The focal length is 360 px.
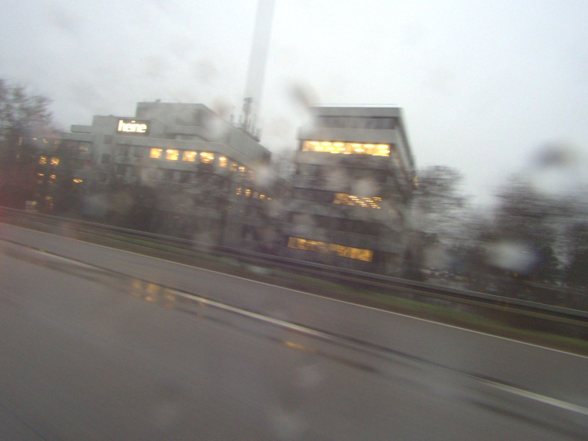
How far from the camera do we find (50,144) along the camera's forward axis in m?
25.8

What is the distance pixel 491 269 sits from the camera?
11437 mm

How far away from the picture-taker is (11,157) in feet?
84.6

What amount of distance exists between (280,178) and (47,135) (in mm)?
19265

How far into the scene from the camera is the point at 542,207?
12.3 meters

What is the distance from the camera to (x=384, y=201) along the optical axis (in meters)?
15.2

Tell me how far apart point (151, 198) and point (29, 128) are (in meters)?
17.7

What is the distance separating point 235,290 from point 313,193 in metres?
24.6

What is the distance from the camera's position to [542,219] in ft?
35.6

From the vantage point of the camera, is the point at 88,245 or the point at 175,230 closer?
the point at 88,245

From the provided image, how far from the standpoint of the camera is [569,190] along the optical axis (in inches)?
420

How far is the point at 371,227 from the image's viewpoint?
14.8 metres

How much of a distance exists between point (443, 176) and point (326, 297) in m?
20.8

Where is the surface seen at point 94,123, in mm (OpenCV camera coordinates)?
(-38686, -18140, 69289)

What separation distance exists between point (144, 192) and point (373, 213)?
117 ft

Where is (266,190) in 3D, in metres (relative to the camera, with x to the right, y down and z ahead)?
(-2.70, -2.74, 34.64)

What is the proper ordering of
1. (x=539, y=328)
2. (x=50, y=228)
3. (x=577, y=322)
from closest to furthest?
(x=577, y=322)
(x=539, y=328)
(x=50, y=228)

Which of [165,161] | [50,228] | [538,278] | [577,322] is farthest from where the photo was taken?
[165,161]

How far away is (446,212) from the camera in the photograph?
27619 mm

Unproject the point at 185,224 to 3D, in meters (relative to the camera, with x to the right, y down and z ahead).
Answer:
(-12.03, 0.47, 39.57)

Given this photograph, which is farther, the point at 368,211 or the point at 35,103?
the point at 35,103

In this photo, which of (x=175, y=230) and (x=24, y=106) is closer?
(x=24, y=106)

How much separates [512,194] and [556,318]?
18.3ft
